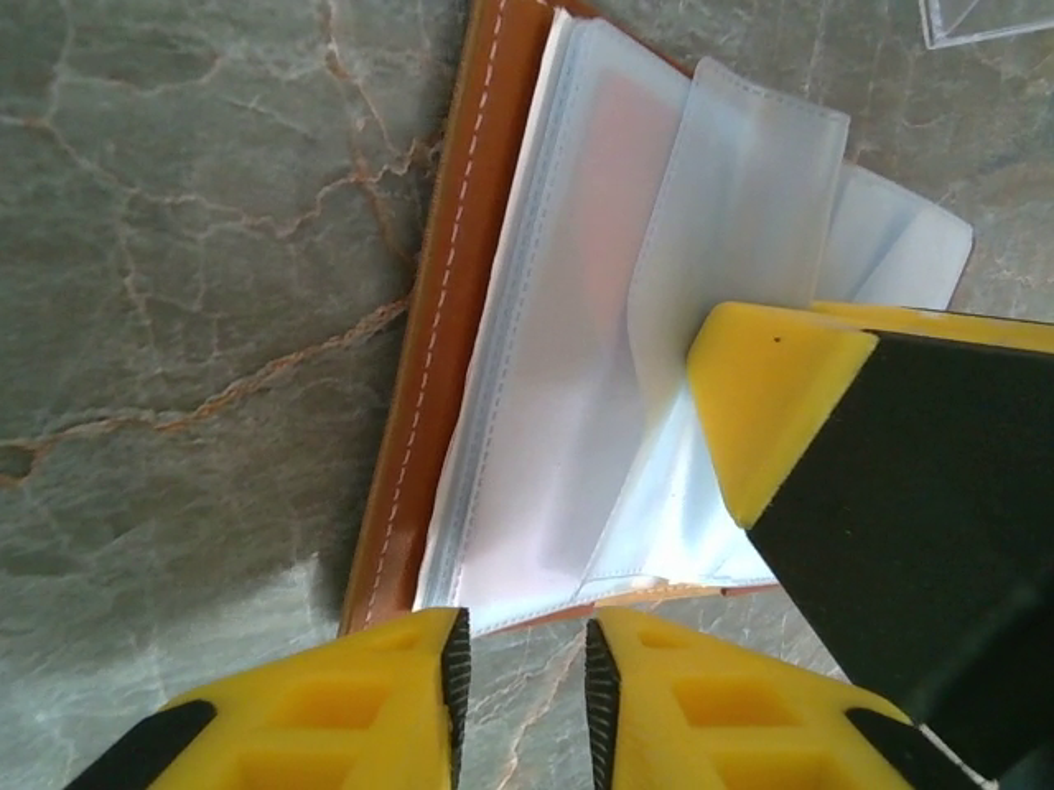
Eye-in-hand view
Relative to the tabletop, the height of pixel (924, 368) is 0.046 m.
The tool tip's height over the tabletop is 0.024 m.
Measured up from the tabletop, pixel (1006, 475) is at 0.058 m.
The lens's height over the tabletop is 0.087 m.
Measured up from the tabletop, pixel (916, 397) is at 0.046 m.
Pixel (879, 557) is 0.049 m above the tabletop.
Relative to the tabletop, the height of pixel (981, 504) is 0.057 m.
